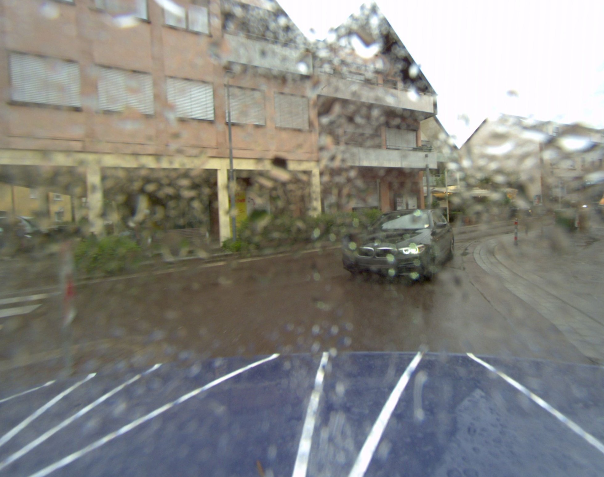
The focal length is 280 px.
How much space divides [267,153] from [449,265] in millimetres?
7999

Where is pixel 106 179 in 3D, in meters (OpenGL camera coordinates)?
(-7.91, 2.45, -12.06)

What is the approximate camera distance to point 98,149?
9472 mm

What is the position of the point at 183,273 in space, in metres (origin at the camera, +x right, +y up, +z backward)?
(-3.40, -0.99, -8.71)

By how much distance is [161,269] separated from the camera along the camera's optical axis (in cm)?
852

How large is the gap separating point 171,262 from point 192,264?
921mm

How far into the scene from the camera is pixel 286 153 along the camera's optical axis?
462 inches

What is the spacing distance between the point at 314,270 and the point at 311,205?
534 centimetres

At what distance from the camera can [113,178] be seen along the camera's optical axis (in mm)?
11891

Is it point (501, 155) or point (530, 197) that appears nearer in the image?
point (530, 197)

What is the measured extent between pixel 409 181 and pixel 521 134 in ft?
58.8

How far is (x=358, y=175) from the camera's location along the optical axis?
1627 centimetres

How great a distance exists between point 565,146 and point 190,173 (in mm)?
34606

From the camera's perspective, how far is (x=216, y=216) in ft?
44.6

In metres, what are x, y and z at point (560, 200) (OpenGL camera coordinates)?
(24.78, 3.53, -24.38)

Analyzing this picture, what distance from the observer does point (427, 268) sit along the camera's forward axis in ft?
17.8

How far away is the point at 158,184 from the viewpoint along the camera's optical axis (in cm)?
1455

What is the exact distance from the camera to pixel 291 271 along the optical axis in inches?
314

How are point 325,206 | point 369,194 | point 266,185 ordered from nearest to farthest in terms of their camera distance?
1. point 266,185
2. point 325,206
3. point 369,194

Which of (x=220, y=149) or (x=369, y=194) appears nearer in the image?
(x=220, y=149)

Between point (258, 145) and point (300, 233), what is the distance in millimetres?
4000

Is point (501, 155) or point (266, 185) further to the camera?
point (501, 155)

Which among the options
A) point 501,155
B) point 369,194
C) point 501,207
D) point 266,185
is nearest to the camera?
point 266,185
